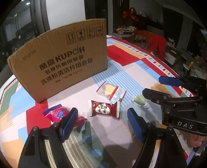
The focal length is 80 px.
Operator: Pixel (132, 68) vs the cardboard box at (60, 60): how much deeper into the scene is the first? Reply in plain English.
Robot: Depth difference is 10.8 cm.
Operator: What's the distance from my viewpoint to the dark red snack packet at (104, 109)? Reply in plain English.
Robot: Approximately 14.5 cm.
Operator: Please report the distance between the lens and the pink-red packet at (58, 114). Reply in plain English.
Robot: Depth: 12.3 cm.
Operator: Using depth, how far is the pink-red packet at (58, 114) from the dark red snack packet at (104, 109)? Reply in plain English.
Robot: roughly 8.7 cm
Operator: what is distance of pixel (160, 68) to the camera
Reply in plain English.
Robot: Somewhere near 25.3 cm.
